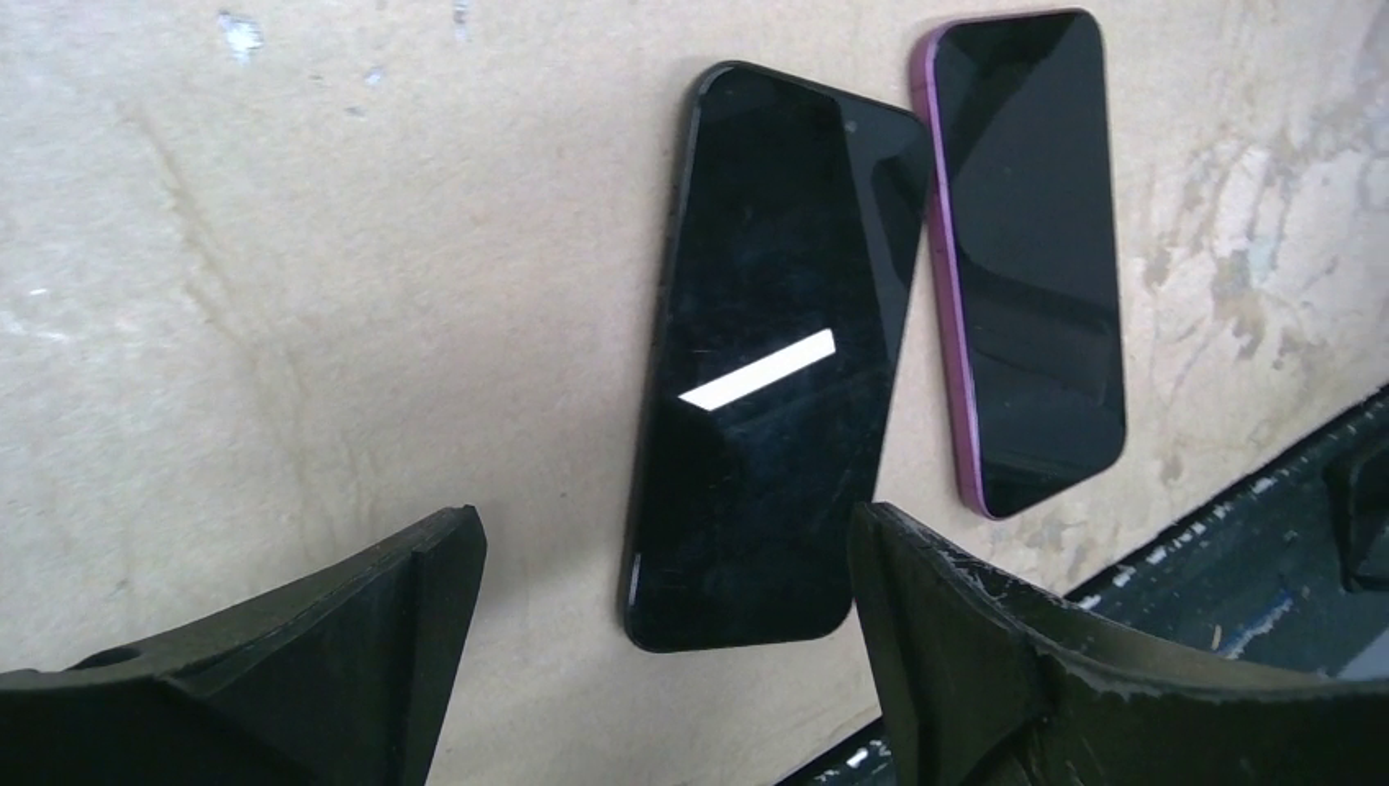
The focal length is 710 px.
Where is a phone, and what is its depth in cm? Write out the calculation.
Pixel: (798, 216)
Edge pixels: (727, 646), (819, 85)
Apparent size = sqrt((819 - 727)**2 + (646 - 85)**2) = 568 px
Actual size ~ 14.7 cm
Distance = focal length * actual size / apparent size = 710 * 14.7 / 568 = 18.4 cm
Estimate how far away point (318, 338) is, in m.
0.14
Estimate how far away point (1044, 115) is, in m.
0.20
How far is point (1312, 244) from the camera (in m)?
0.29
